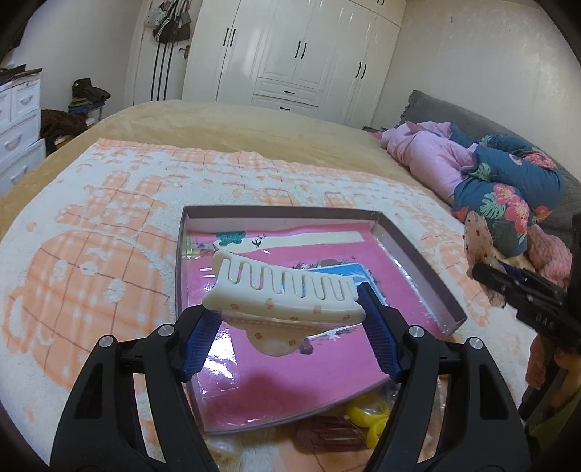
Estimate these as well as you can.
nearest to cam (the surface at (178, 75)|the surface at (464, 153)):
The surface at (464, 153)
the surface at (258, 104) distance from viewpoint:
221.8 cm
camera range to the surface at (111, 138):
45.2 cm
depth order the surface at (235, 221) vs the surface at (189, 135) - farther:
The surface at (189, 135)
